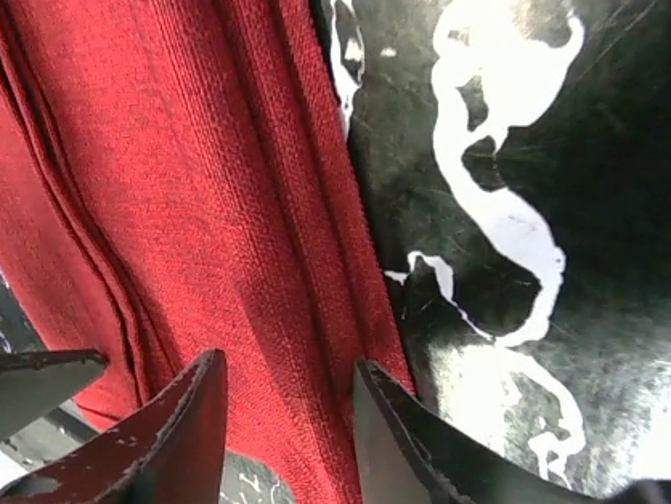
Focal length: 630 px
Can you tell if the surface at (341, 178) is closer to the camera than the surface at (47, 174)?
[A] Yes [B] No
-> A
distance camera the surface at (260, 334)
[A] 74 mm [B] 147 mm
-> B
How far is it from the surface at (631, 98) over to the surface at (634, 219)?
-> 20 mm
